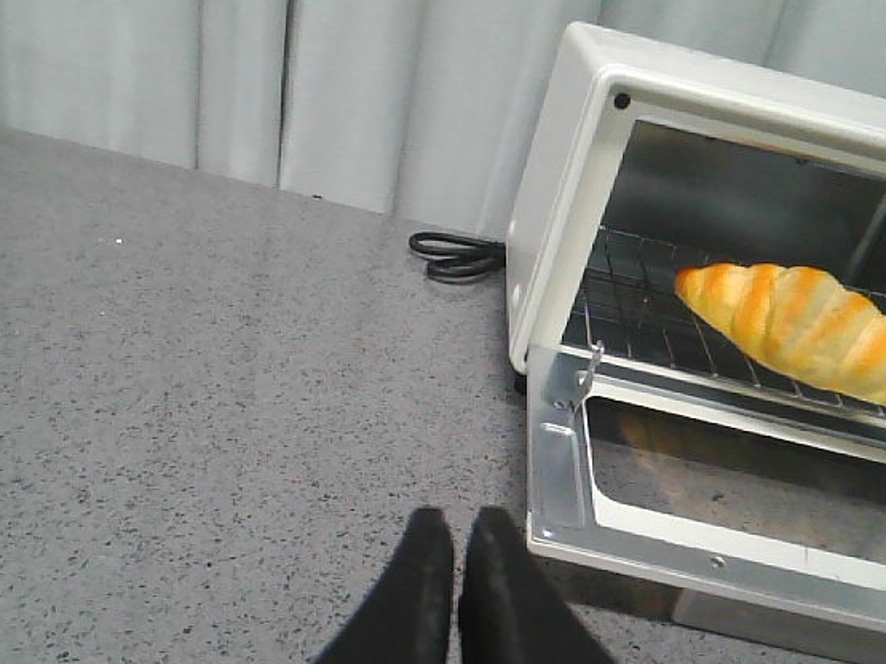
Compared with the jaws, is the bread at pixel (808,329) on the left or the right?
right
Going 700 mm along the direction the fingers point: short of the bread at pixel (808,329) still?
no
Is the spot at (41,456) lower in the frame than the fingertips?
no
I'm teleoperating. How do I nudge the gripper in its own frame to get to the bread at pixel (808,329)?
183 mm to the right, 66 mm down, 287 mm forward
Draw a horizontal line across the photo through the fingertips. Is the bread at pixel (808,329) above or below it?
above
